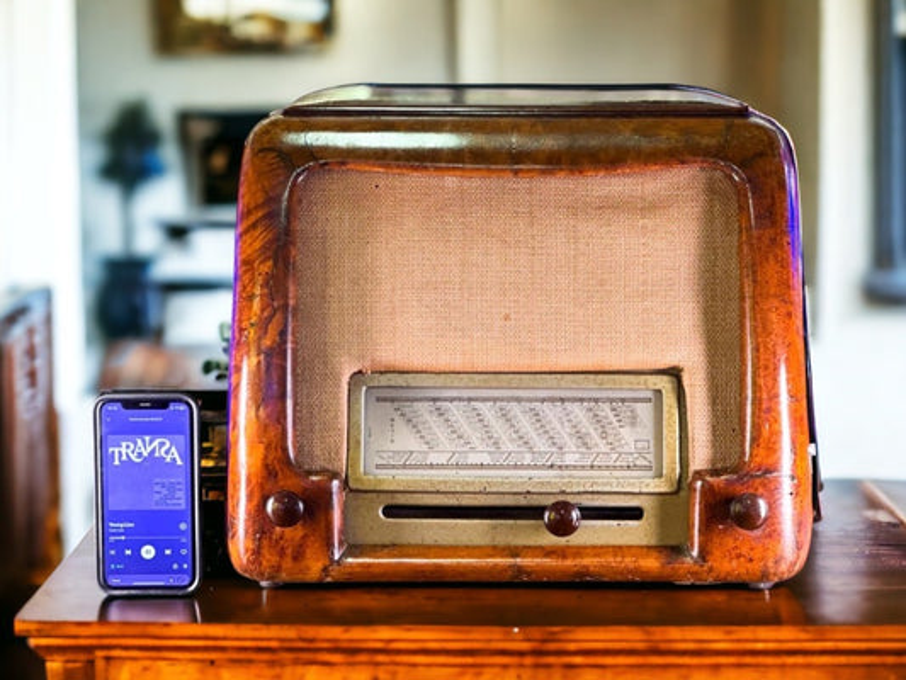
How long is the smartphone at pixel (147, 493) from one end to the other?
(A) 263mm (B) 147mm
(B)
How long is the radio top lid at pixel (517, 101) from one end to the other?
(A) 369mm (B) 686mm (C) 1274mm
(A)
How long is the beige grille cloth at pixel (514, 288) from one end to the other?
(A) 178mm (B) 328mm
(B)
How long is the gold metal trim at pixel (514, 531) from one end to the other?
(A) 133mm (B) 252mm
(B)
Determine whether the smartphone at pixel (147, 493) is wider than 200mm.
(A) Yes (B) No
(B)
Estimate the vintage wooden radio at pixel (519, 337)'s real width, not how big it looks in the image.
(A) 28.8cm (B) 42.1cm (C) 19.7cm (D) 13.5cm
(B)
